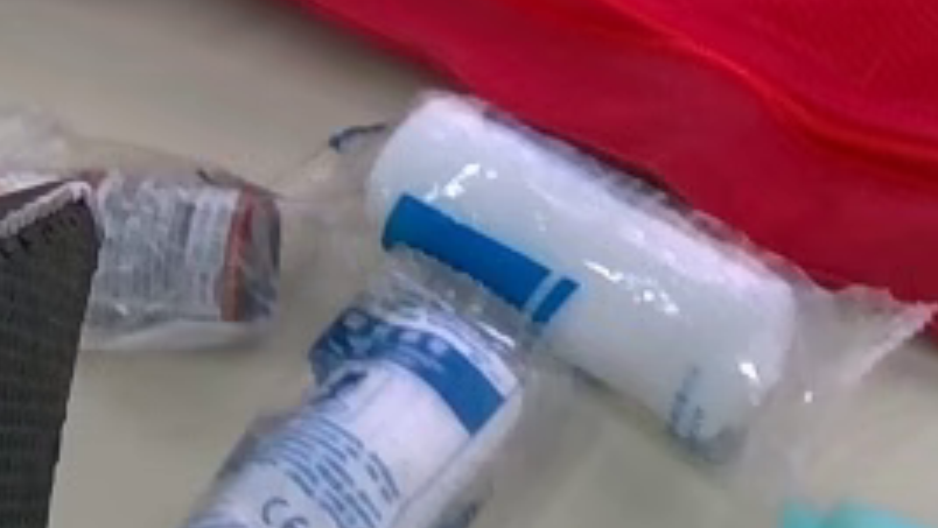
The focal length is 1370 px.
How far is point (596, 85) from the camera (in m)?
0.300
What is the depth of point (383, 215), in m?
0.268
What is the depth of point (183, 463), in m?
0.231
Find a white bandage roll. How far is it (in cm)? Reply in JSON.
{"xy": [659, 309], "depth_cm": 23.9}
